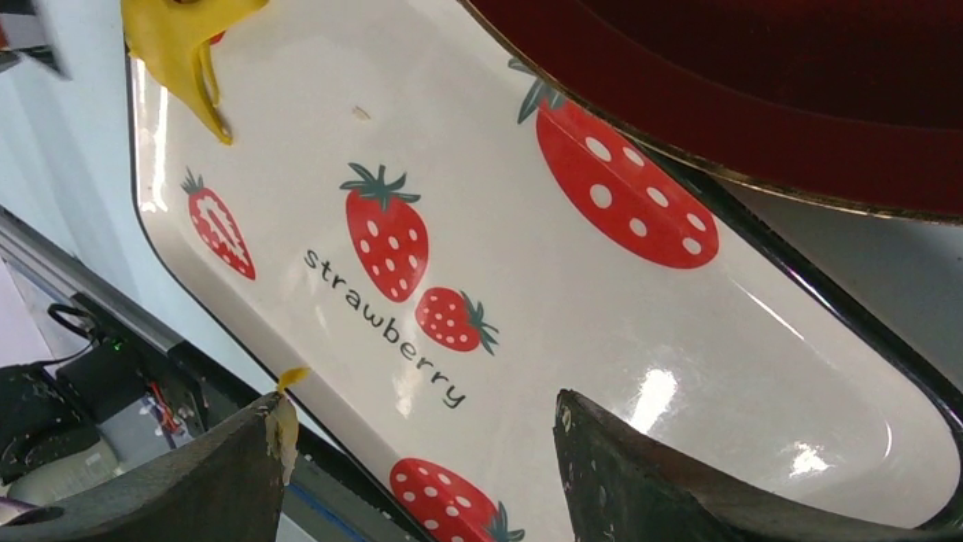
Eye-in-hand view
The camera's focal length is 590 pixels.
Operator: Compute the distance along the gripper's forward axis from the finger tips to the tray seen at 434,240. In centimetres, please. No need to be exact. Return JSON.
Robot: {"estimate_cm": 10}
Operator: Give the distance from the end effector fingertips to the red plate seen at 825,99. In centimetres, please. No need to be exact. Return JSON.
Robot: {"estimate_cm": 12}
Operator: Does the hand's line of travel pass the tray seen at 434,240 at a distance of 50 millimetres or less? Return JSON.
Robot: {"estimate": true}
